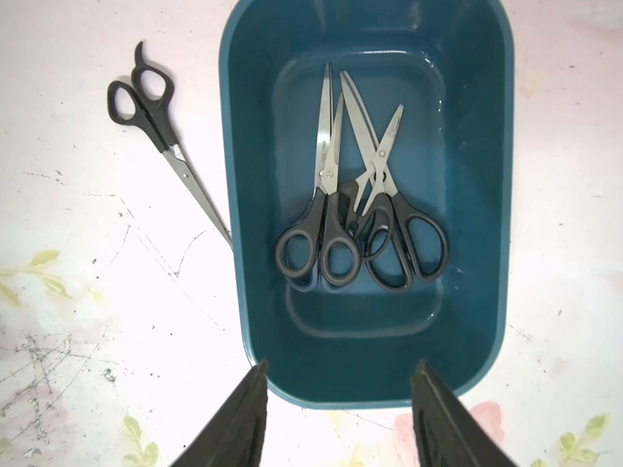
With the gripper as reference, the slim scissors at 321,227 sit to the left.
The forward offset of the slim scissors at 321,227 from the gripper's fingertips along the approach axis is 11.7 centimetres.
